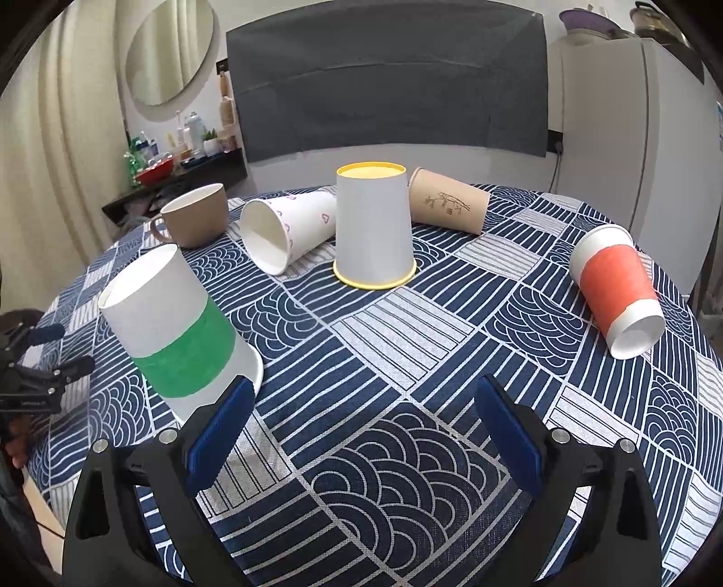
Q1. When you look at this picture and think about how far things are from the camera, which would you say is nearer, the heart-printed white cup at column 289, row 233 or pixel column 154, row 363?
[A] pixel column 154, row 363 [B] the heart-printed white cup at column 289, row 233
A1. [A]

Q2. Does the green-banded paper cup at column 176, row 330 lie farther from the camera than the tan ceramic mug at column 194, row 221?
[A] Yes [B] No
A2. [B]

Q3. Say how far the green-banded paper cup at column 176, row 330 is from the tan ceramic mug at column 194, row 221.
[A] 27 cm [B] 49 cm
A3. [A]

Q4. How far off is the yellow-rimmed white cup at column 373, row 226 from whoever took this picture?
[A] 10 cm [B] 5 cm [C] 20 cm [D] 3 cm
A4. [C]

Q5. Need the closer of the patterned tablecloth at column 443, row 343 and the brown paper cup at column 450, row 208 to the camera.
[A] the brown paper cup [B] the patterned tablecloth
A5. [B]

